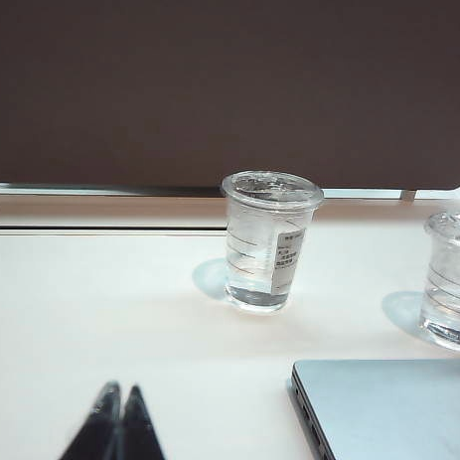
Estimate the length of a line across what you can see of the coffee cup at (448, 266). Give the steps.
Actual span ~ 13.0 cm
Edges: (448, 211), (448, 348)
Span in pixels = 348 - 211 = 137 px
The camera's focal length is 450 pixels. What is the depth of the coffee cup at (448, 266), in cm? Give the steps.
Distance from the camera = focal length * actual span / span in pixels = 450 * 13.0 / 137 = 42.7 cm
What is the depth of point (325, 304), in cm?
48.4
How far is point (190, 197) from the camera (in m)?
0.784
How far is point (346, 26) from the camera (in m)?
0.652
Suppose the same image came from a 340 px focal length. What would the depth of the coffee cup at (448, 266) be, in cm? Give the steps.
Distance from the camera = focal length * actual span / span in pixels = 340 * 13.0 / 137 = 32.3 cm
